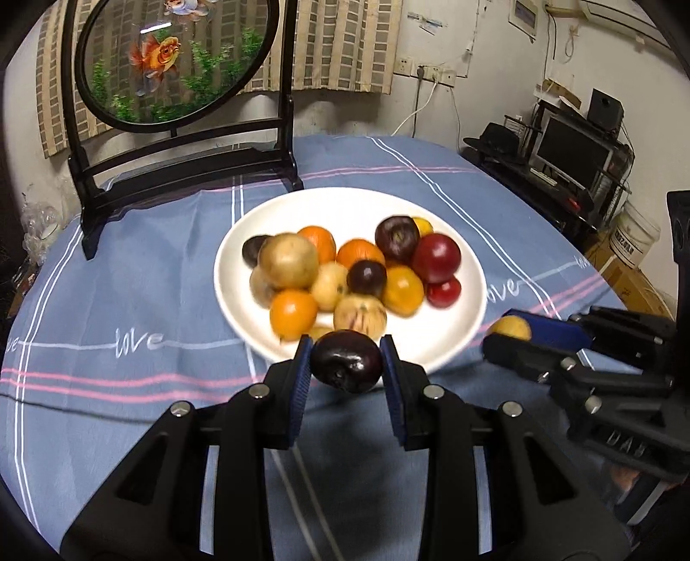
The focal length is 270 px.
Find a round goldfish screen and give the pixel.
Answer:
(173,61)

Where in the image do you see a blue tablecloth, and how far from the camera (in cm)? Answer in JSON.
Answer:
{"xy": [130, 285], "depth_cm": 21.7}

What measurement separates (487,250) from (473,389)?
193mm

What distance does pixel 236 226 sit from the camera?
0.251 meters

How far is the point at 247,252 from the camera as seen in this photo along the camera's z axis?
238 millimetres

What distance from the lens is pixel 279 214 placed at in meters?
0.294

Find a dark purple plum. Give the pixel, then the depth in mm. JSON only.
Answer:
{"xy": [347, 366], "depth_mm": 102}

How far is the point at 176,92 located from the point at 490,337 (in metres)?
0.429

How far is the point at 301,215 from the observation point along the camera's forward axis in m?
0.305

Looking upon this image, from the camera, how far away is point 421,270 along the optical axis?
8.34 inches

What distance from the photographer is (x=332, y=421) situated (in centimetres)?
16.0

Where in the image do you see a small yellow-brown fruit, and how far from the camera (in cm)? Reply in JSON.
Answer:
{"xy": [510, 328], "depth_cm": 11.7}

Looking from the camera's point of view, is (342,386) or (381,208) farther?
(381,208)

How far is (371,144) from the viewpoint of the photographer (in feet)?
1.721

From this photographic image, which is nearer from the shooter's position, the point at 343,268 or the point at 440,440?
the point at 440,440

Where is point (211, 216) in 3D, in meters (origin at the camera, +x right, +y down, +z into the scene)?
(-0.178, -0.076, 0.317)

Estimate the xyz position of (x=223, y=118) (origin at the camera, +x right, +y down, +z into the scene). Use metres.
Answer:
(-0.457, -0.580, 0.797)

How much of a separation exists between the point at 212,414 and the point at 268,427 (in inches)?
0.83

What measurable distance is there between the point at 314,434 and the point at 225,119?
103.6 cm

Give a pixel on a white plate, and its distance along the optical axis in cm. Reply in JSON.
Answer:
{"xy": [242, 255], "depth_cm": 24.3}

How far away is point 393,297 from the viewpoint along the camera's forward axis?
21.1 cm

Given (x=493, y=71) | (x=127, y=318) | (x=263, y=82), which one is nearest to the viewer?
(x=127, y=318)
